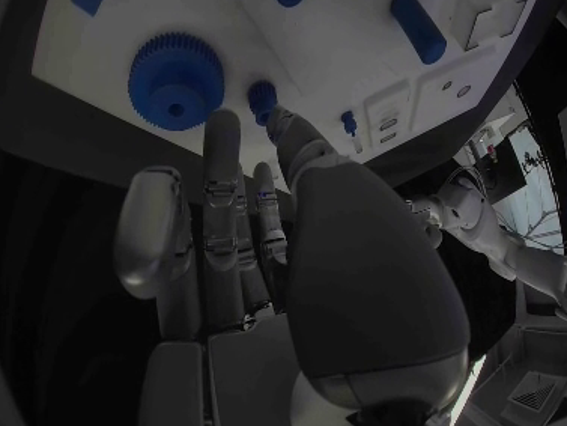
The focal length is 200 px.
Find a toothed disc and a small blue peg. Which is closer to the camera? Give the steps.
Toothed disc: pixel (176, 82), depth ≈ 9.3 cm
Small blue peg: pixel (260, 101), depth ≈ 14.1 cm
Compare the depths: 9.3 < 14.1
Closer: toothed disc
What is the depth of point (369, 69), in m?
0.166
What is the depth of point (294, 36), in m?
0.105
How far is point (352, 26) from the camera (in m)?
0.108
